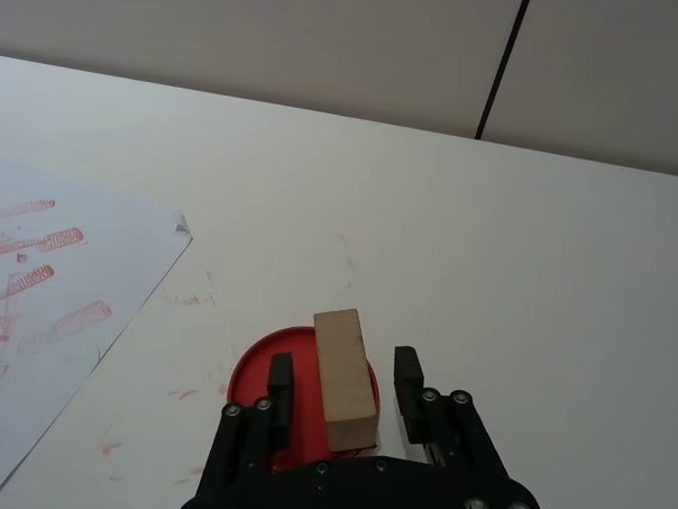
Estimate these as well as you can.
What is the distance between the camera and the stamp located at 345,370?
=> 161 mm
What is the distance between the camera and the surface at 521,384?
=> 204 mm
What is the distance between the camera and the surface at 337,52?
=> 311 mm
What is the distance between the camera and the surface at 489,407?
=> 196 mm
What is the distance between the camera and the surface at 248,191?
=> 275 mm
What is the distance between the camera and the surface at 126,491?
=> 166 mm
